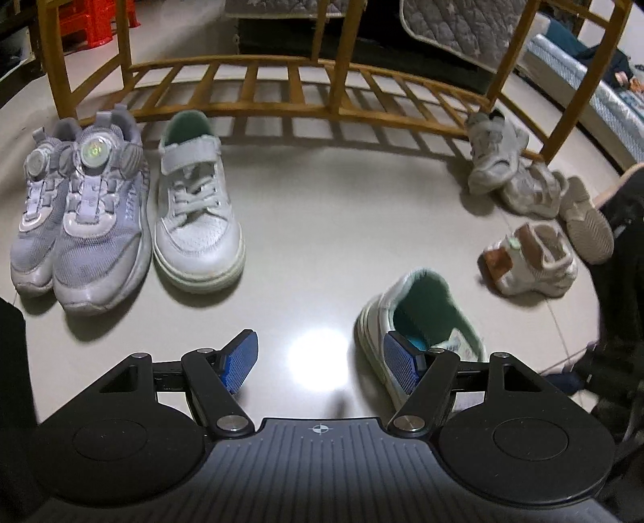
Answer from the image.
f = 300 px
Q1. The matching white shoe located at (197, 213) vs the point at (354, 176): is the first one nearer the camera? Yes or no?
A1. Yes.

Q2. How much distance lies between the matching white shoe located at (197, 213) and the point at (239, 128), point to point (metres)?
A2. 0.204 m.

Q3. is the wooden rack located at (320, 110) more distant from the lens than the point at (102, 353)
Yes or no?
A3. Yes.

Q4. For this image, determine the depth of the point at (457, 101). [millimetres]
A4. 593 mm.

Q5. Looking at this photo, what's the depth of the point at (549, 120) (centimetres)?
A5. 82.9 cm.

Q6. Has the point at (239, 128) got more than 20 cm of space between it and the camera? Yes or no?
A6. Yes.

